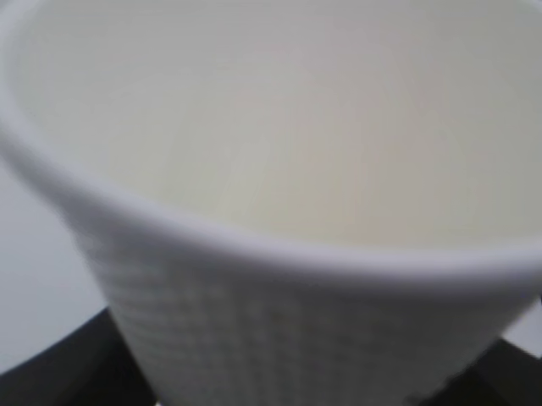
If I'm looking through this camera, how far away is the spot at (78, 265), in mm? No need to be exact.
330 mm

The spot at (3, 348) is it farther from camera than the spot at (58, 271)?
no

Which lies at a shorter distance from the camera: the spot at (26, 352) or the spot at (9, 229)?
the spot at (26, 352)

